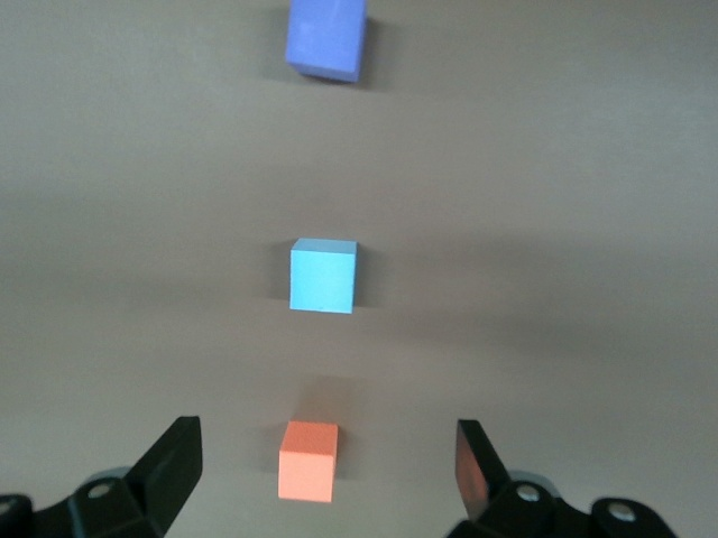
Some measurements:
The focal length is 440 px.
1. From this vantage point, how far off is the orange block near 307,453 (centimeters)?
~48.1 centimeters
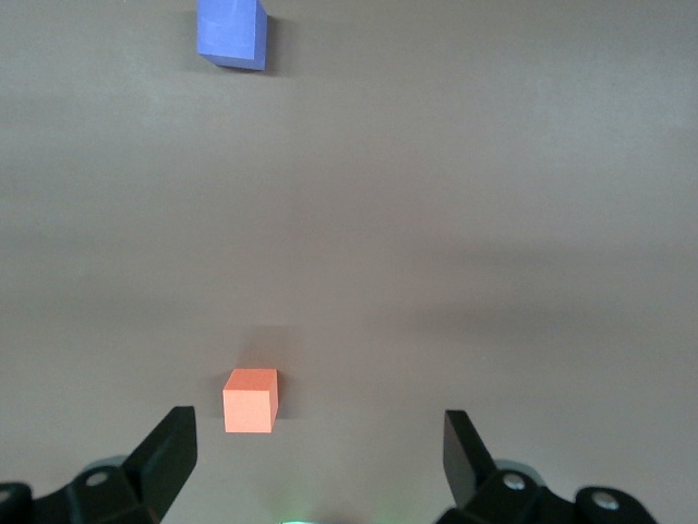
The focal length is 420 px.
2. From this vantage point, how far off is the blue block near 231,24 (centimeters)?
~42.9 centimeters
